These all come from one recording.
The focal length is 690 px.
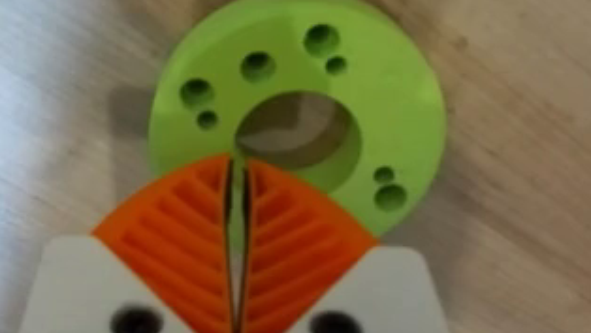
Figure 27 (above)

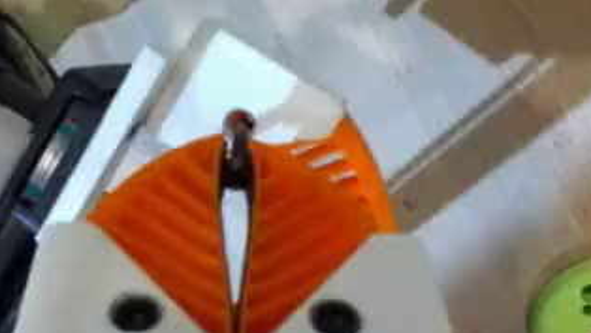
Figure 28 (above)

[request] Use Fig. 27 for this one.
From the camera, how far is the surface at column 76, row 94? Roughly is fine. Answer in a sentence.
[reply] From the lens, the surface at column 76, row 94 is about 199 millimeters away.
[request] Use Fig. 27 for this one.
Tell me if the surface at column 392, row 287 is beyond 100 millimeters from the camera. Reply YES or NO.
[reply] YES
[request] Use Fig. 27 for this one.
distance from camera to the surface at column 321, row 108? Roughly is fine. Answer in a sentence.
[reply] Relative to the camera, the surface at column 321, row 108 sits at a depth of 207 millimeters.
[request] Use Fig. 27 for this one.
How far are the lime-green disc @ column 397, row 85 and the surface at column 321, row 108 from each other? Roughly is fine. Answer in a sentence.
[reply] From the lime-green disc @ column 397, row 85 to the surface at column 321, row 108 it is 27 millimeters.
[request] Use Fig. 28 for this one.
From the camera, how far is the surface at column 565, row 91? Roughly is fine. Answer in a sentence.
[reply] The surface at column 565, row 91 appears at a camera distance of 357 millimeters.
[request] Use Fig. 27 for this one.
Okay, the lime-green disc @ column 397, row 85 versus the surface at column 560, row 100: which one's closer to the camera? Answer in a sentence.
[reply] Of the lime-green disc @ column 397, row 85 and the surface at column 560, row 100, the one in front from the camera's view is the lime-green disc @ column 397, row 85.
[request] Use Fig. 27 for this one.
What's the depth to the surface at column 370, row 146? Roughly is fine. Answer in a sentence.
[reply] The surface at column 370, row 146 appears at a camera distance of 205 millimeters.
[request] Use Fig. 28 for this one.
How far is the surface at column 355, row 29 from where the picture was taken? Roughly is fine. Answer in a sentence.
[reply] The camera is separated from the surface at column 355, row 29 by 366 millimeters.
